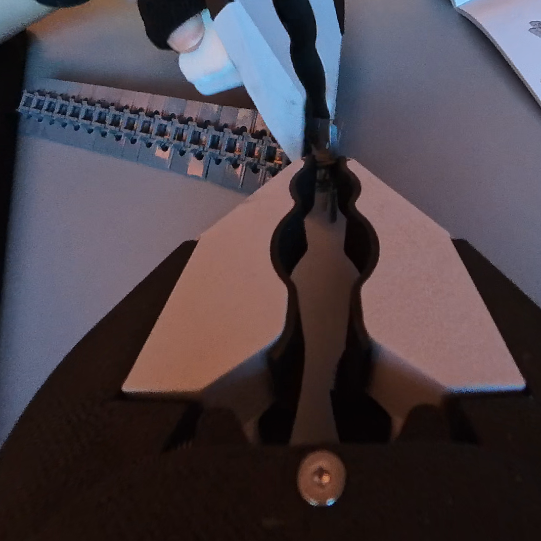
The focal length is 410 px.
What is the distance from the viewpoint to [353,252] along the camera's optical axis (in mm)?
107

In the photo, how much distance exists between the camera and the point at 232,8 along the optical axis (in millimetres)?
138

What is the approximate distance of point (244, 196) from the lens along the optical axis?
0.639 feet

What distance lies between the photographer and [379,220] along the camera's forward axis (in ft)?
0.318

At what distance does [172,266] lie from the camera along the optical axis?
93 mm

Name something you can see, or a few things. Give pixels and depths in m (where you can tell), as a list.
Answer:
- grey track chain [158, 129]
- grey counter [447, 77]: 0.170 m

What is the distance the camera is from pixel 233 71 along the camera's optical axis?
16.6cm

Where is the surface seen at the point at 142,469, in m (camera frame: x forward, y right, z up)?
(0.060, -0.015, -0.024)

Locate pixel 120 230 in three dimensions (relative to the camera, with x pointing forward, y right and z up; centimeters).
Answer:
(21.9, -7.4, 2.4)

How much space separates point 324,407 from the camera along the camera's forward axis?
0.153m

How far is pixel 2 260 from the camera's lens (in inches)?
9.54
